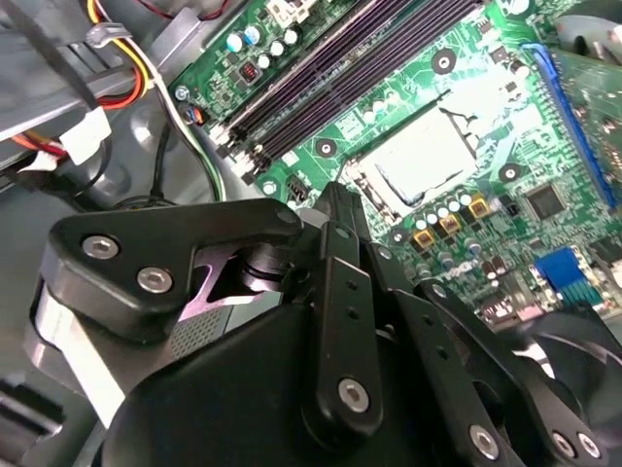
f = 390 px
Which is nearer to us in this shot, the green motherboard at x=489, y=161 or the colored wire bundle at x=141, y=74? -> the colored wire bundle
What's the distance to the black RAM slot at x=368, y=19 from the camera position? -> 0.182m
